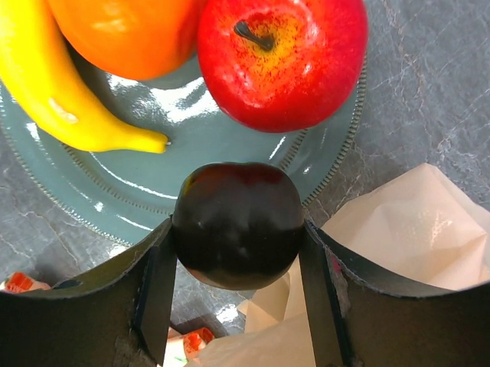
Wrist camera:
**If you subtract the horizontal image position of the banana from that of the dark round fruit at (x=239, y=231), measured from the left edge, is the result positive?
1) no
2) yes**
2)

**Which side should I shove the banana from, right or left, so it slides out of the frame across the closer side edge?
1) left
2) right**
2)

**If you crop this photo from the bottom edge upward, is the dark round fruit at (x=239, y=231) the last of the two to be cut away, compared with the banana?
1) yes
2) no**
2)

